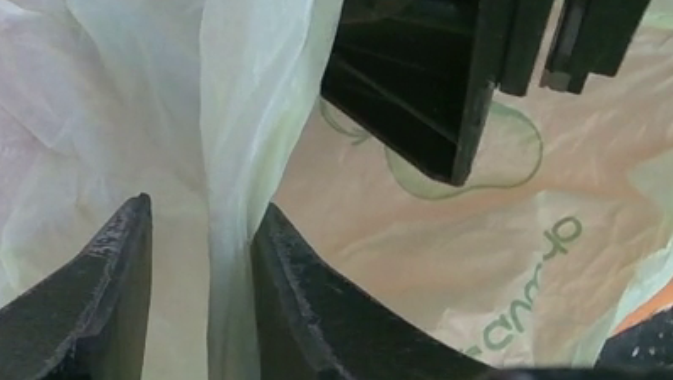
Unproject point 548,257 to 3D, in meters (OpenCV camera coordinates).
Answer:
(0.075, 0.024, 0.285)

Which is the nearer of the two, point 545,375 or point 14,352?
point 545,375

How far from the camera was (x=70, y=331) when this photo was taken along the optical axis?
0.265 ft

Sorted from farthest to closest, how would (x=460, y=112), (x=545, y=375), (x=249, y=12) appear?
(x=460, y=112)
(x=249, y=12)
(x=545, y=375)

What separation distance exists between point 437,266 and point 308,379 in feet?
0.698

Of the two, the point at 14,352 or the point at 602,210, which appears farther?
the point at 602,210

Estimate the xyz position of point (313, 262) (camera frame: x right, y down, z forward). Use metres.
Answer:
(-0.004, 0.011, 0.111)

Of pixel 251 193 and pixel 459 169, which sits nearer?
pixel 251 193

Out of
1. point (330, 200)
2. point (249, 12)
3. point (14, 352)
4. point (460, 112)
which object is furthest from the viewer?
point (330, 200)

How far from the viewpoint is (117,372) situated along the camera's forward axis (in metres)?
0.089

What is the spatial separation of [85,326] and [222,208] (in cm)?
4.3

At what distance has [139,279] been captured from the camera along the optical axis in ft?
0.377

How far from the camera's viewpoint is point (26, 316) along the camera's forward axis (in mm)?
84

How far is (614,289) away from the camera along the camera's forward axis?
0.283 metres

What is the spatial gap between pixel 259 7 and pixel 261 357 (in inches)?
2.19

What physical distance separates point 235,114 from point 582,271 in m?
0.200

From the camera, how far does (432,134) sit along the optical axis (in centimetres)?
18.9

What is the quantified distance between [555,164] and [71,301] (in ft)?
0.779

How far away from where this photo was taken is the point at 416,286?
0.914 ft

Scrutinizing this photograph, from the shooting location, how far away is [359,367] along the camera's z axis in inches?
2.98

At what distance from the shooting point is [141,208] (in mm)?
136

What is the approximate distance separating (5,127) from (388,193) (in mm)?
153

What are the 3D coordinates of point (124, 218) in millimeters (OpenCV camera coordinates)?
(-38, 5, 127)
